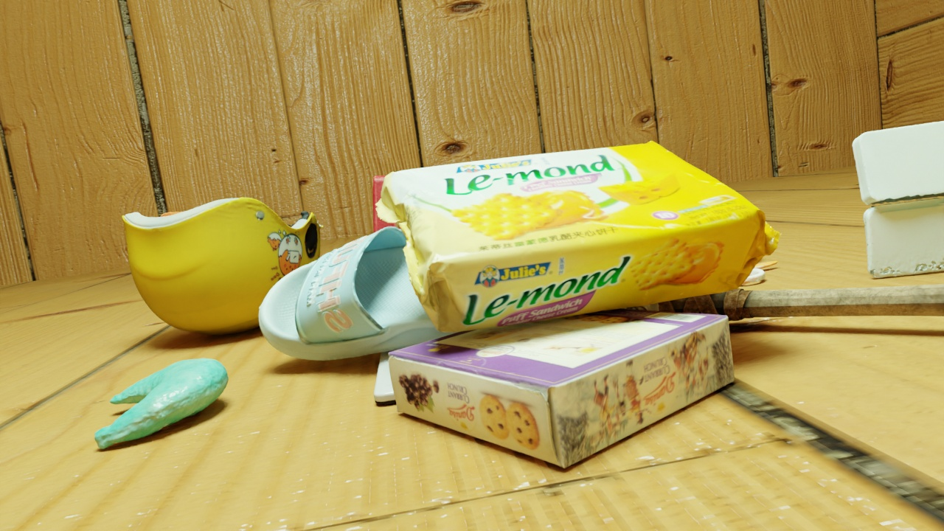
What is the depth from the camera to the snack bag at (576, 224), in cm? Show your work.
Opposite edges: (405, 260), (762, 211)
Actual size parallel to the image plane ≈ 24.6 cm
Size in pixels = √((762 − 405)² + (260 − 211)²) = 360 px
Focal length ≈ 680 px
Distance = focal length × actual size ÷ size in pixels = 680 × 24.6 ÷ 360 = 46.5 cm
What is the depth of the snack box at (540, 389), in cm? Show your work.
Opposite edges: (400, 413), (734, 367)
Actual size parallel to the image plane ≈ 19.9 cm
Size in pixels = √((734 − 400)² + (413 − 367)²) = 337 px
Distance = focal length × actual size ÷ size in pixels = 680 × 19.9 ÷ 337 = 40.2 cm
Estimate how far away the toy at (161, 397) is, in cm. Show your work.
Opposite edges: (95, 435), (226, 369)
Actual size parallel to the image plane ≈ 10.3 cm
Size in pixels = √((226 − 95)² + (435 − 369)²) = 147 px
Distance = focal length × actual size ÷ size in pixels = 680 × 10.3 ÷ 147 = 47.6 cm
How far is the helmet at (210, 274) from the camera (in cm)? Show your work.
Opposite edges: (127, 255), (320, 255)
Actual size parallel to the image plane ≈ 22.6 cm
Size in pixels = 320 − 127 = 193 px
Distance = focal length × actual size ÷ size in pixels = 680 × 22.6 ÷ 193 = 79.6 cm
